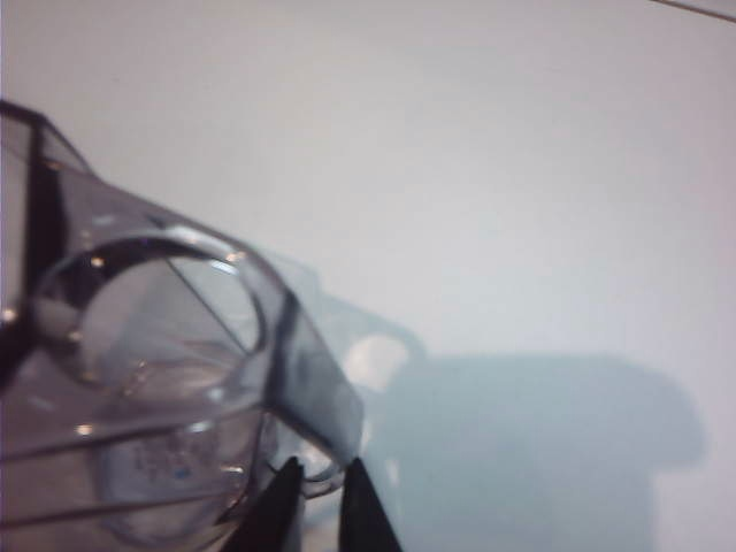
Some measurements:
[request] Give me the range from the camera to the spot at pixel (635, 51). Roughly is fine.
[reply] The depth is 19 cm.
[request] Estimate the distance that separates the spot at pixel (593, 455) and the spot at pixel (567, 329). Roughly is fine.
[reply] It's about 3 cm.
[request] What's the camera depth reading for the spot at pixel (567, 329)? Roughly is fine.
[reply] Estimated at 15 cm.
